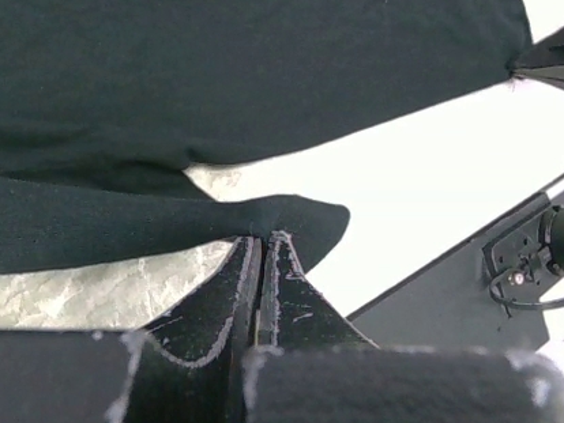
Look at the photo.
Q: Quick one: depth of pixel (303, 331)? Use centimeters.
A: About 8.1 cm from the camera.
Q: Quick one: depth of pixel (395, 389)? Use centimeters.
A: About 3.2 cm from the camera.
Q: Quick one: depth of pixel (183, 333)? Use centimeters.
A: About 7.9 cm from the camera.
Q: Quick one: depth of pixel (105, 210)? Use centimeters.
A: About 27.1 cm from the camera.
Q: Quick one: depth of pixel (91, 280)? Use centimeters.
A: About 29.8 cm from the camera.
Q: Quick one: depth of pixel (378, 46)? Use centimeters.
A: About 42.0 cm from the camera.
